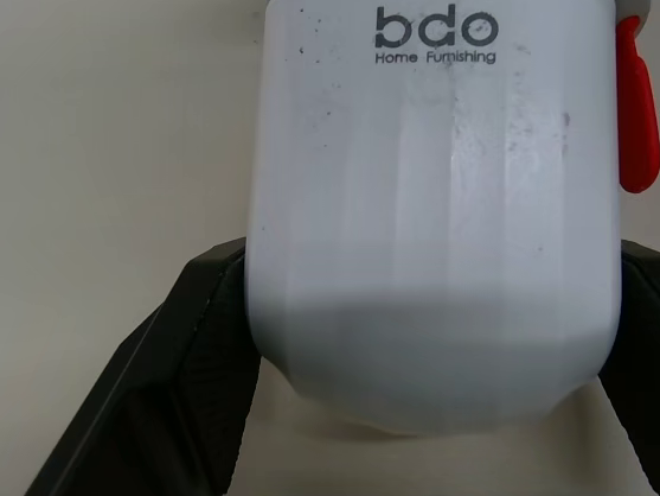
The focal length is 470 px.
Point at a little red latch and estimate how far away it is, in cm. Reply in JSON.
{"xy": [638, 122], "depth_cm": 8.3}
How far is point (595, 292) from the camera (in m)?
0.07
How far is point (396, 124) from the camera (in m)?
0.07
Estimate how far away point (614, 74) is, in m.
0.08
